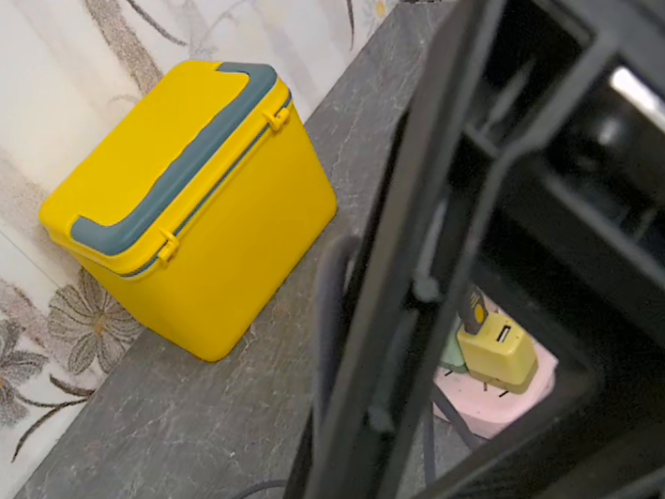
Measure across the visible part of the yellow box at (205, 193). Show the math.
Real span ~ 20.0 cm
Opposite edges: (125, 117), (288, 272)
Span in the image = sqrt((288 - 125)**2 + (272 - 117)**2) = 225 px
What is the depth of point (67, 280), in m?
0.635
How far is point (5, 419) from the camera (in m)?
0.614
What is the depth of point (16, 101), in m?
0.568
